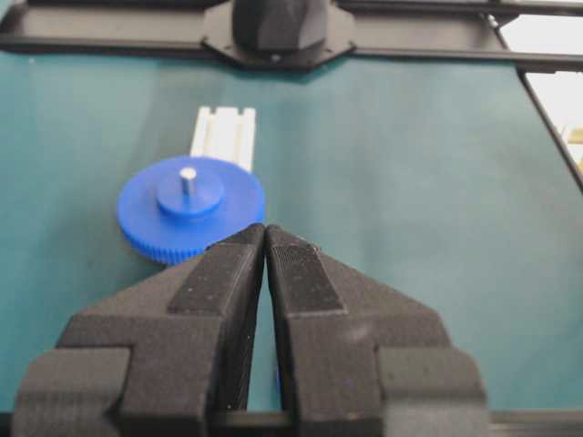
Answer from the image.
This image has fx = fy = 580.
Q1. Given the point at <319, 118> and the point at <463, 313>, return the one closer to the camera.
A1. point at <463, 313>

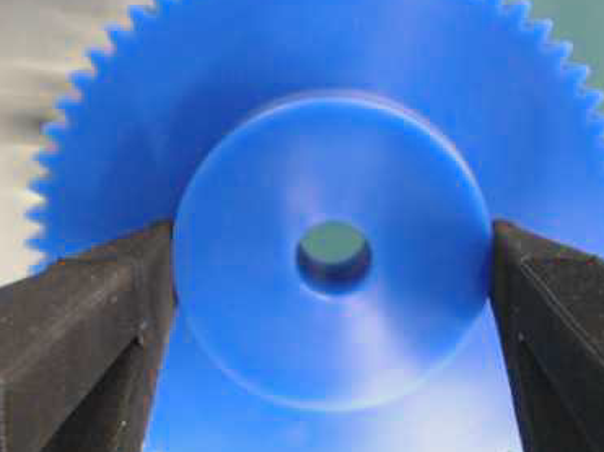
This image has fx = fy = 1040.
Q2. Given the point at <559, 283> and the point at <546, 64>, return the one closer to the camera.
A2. point at <559, 283>

